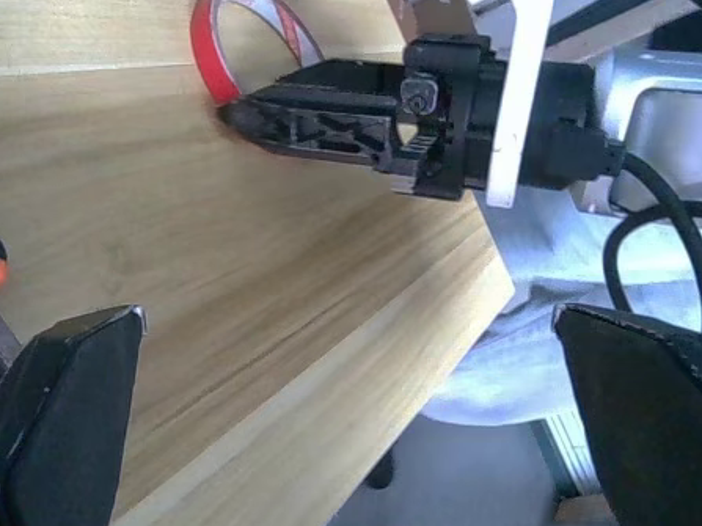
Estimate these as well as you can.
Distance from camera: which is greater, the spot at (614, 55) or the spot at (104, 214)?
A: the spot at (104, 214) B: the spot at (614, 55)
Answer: B: the spot at (614, 55)
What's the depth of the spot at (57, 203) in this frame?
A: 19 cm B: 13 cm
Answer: A: 19 cm
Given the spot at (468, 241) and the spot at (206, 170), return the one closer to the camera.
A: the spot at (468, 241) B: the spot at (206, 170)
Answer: B: the spot at (206, 170)
